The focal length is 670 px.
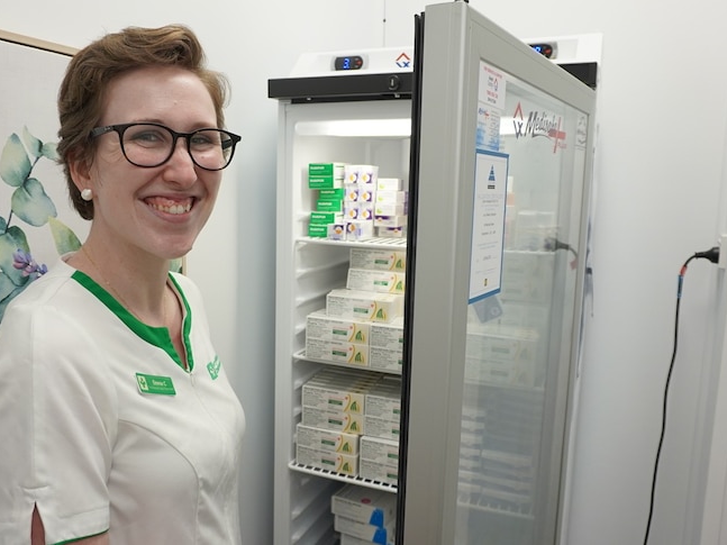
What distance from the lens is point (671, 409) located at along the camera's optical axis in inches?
97.2

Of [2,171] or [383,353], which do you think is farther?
[383,353]

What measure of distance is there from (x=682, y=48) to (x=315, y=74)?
1.26m

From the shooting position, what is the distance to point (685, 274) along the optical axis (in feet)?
7.83

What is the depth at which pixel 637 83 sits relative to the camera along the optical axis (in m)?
2.38

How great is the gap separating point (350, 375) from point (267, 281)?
457 millimetres

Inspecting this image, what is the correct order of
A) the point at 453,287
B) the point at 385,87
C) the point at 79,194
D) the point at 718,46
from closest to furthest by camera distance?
the point at 453,287
the point at 79,194
the point at 385,87
the point at 718,46

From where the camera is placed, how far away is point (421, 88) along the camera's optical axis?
0.83 m

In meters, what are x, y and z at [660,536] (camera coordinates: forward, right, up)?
(2.53, 1.08, -0.96)

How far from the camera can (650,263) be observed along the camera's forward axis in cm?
244

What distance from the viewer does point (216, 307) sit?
2151mm

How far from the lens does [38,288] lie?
101 cm

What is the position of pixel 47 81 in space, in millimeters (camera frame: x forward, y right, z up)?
(1396, -679, 411)

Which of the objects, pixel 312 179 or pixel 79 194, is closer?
pixel 79 194

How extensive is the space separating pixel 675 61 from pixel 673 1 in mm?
195

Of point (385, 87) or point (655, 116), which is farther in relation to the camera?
point (655, 116)

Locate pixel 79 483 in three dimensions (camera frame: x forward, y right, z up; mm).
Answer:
(914, -399, -297)

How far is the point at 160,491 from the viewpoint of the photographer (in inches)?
40.2

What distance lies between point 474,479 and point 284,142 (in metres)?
1.28

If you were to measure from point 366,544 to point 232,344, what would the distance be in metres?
0.87

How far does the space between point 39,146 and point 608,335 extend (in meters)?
2.00

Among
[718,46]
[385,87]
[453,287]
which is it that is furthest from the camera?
[718,46]

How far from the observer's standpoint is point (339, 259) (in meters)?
2.57
